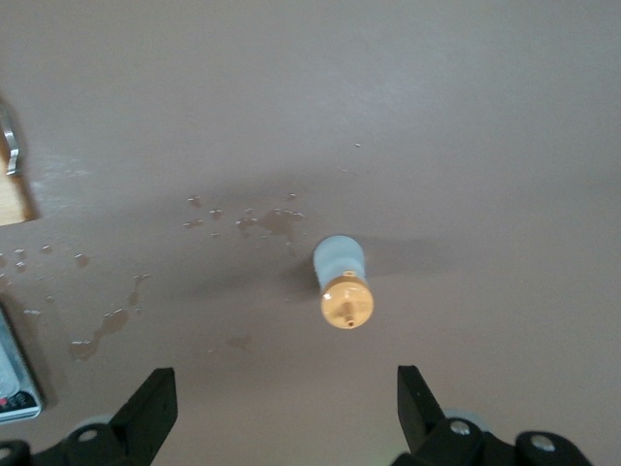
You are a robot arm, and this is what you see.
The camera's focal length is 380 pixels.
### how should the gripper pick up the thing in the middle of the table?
Close the jaws gently around its sides and lift it straight up, in case it's squeezable or not sealed.

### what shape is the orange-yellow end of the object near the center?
round, like a disc

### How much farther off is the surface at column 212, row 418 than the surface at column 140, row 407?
Approximately 0.491 metres

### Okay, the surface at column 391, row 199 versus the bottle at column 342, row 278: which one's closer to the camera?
The bottle at column 342, row 278

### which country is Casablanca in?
Casablanca is in Morocco.

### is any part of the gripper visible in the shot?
yes, two black fingers

